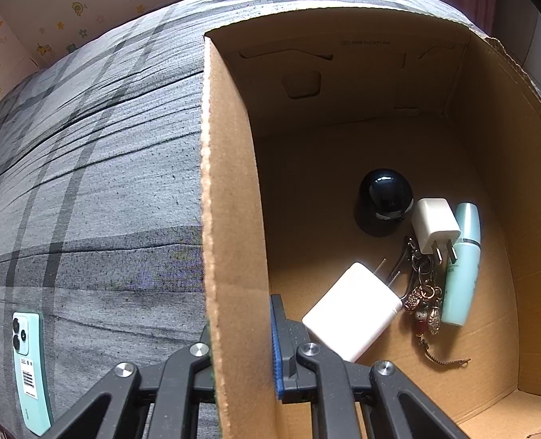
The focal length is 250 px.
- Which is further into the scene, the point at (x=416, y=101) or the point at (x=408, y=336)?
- the point at (x=416, y=101)
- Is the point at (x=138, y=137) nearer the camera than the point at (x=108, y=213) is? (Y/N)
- N
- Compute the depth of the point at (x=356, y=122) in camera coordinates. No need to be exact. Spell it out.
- eight inches
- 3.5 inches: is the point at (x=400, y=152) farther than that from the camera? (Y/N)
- Y
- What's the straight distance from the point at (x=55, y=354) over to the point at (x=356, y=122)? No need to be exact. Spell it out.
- fifteen inches
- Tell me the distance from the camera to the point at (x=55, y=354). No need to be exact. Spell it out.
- six inches
